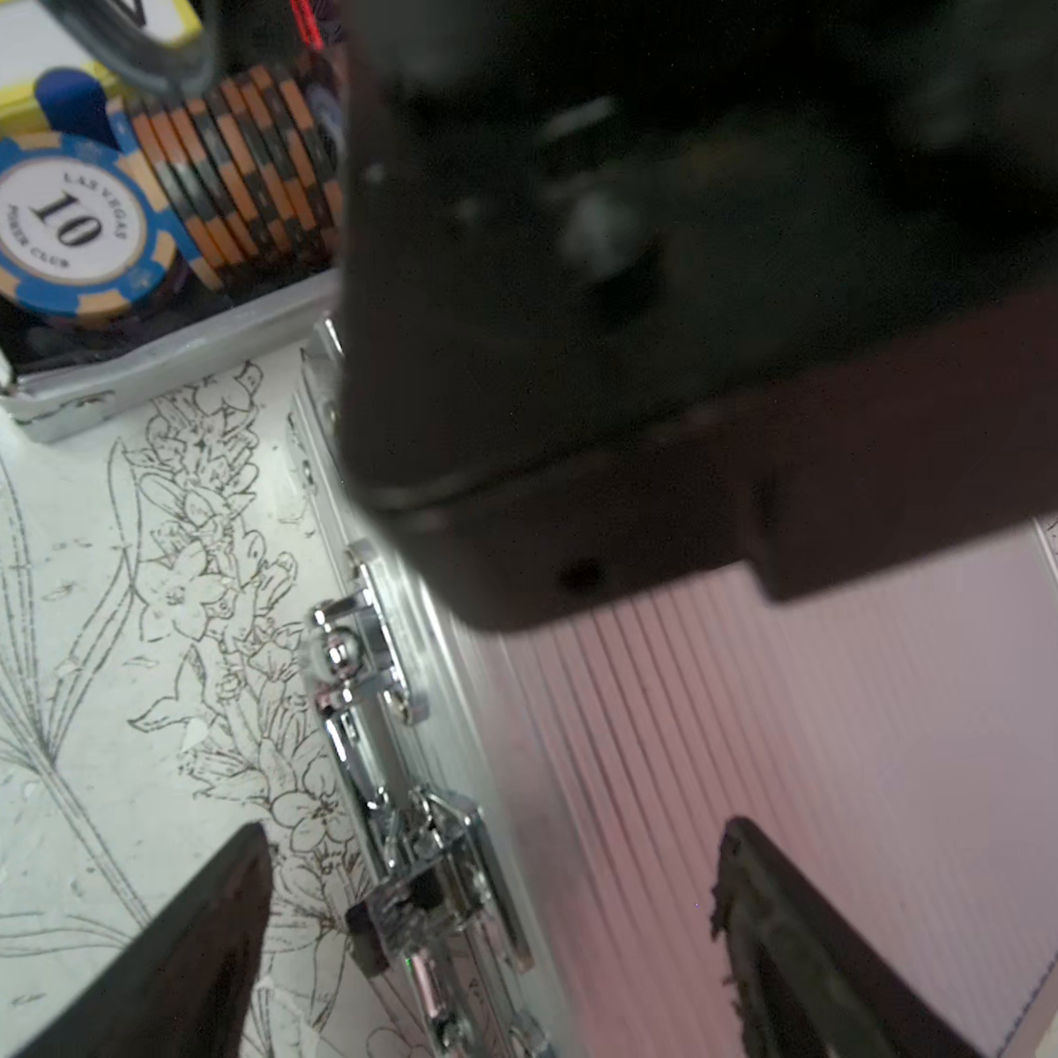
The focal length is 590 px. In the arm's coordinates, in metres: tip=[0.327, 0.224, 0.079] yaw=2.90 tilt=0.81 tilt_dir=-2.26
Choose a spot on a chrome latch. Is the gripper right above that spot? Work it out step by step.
Chrome latch: at (426, 870)
Where the gripper would land: (467, 838)
Error right in the picture ≈ -0.006 m
Error up in the picture ≈ -0.006 m
Picture right, in the arm's axes = (cos(yaw), sin(yaw)) = (cos(2.90), sin(2.90)) = (-0.971, 0.239)
Picture up, in the arm's axes = (-sin(yaw), cos(yaw)) = (-0.239, -0.971)
Move = error right × picture right + error up × picture up = -0.006 × (-0.971, 0.239) + (-0.006) × (-0.239, -0.971) = (0.007, 0.004) m
Goal = tip + move = (0.327, 0.224) + (0.007, 0.004) = (0.334, 0.228) m
Distance to move = √(0.007² + 0.004²) = 0.008 m
Lined up (within 0.02 m)? 0.008 < 0.02, so yes
